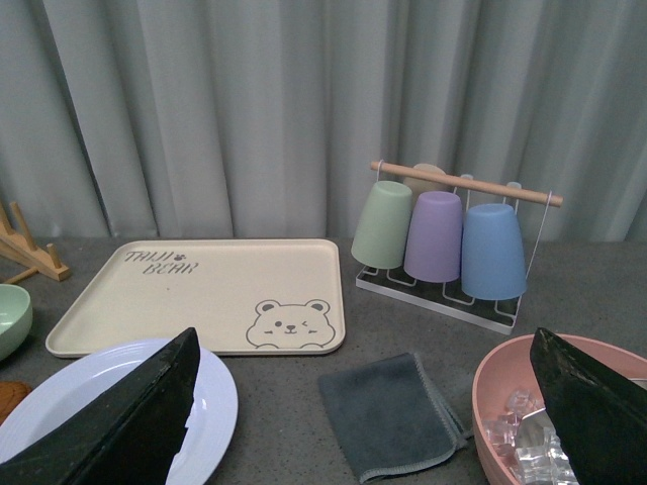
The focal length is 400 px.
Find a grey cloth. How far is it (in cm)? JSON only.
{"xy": [389, 414], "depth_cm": 41.6}
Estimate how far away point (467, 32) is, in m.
0.606
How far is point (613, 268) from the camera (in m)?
0.674
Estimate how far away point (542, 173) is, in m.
0.721
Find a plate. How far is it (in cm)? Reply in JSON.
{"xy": [217, 405], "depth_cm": 40.4}
